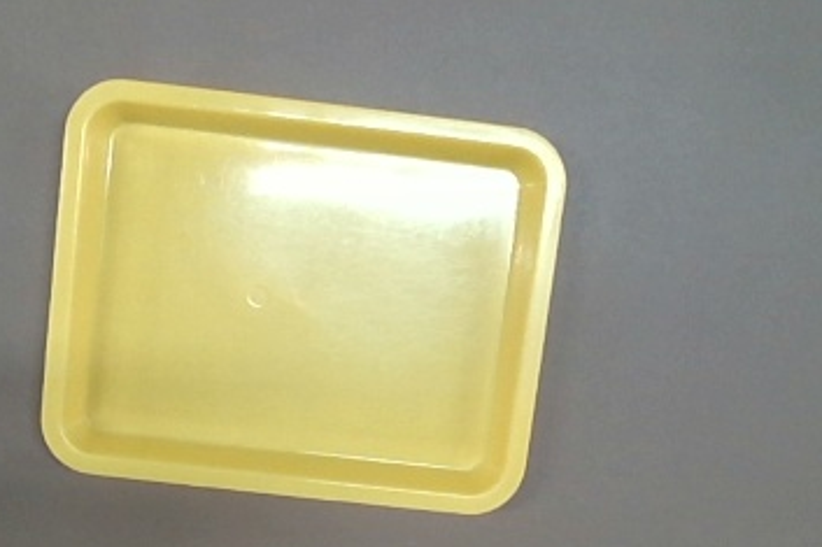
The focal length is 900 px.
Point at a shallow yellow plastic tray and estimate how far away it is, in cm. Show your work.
Location: (301, 292)
Endpoints: (54, 270), (542, 327)
Apparent span = √((542 - 54)² + (327 - 270)²) = 491 px
Actual span ≈ 33.1 cm
Depth = focal length × actual span / apparent span = 900 × 33.1 / 491 = 60.7 cm
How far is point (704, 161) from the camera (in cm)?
62.3
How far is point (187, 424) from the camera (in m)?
0.640
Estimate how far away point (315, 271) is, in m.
0.629
